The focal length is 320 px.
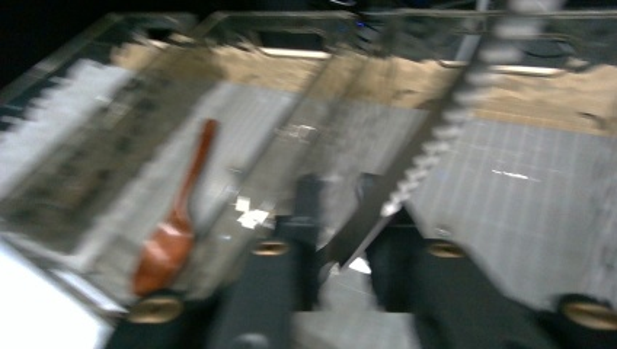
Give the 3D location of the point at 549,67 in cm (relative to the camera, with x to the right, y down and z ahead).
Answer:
(16.7, -7.4, 21.8)

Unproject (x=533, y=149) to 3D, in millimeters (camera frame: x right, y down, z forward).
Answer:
(160, -18, 223)

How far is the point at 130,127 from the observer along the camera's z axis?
293 millimetres

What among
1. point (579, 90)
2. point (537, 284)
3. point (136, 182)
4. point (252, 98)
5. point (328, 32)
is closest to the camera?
point (537, 284)

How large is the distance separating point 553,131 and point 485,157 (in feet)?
0.17

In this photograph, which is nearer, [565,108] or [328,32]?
[565,108]

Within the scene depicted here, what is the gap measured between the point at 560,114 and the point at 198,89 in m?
0.33

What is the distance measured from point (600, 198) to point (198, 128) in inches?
13.10

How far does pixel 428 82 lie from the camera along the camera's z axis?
0.886 feet

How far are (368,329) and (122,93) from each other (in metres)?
0.28

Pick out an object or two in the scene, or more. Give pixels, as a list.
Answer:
- thin silver knife (428, 154)

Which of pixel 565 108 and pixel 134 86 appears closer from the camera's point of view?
pixel 565 108

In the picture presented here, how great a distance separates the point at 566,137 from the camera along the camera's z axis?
0.727ft

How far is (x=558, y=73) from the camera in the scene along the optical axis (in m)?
0.22

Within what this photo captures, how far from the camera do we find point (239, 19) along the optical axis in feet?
1.01

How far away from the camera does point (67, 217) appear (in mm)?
270

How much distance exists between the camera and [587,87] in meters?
0.21

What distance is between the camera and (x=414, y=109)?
273 millimetres
